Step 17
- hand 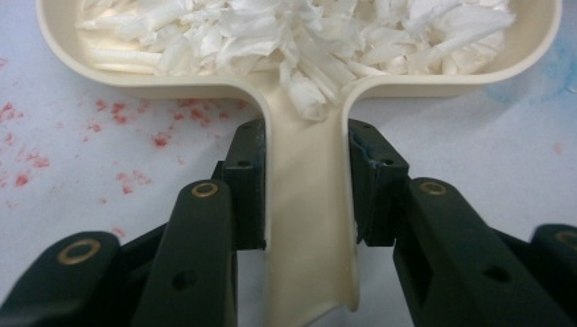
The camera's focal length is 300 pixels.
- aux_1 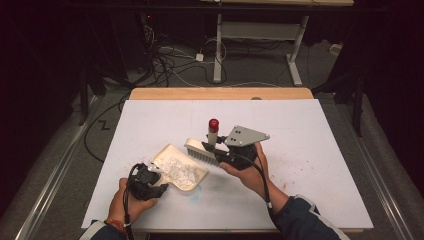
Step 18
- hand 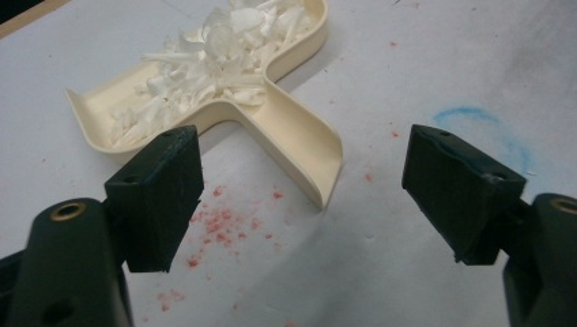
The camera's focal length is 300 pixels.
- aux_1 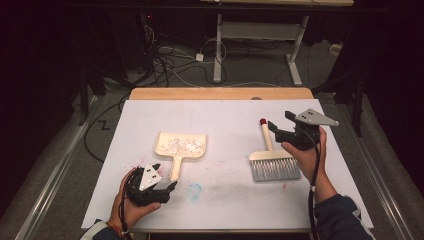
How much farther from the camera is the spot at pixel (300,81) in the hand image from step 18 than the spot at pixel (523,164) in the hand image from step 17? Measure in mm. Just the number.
77
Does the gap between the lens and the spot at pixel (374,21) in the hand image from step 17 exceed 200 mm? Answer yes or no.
No
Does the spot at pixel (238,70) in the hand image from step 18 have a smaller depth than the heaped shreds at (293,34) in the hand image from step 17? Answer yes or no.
No
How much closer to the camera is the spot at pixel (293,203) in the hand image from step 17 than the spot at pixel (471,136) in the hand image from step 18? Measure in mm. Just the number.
50
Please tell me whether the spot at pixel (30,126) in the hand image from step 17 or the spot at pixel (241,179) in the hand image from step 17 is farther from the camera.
spot at pixel (30,126) in the hand image from step 17
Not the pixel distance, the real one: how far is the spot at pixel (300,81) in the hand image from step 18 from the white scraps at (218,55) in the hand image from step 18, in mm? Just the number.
52
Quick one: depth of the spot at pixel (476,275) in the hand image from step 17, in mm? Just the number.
48
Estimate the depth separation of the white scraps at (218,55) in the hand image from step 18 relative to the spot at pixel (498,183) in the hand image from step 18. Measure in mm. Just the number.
105
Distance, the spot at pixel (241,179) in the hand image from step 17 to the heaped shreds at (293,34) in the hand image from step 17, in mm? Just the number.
52
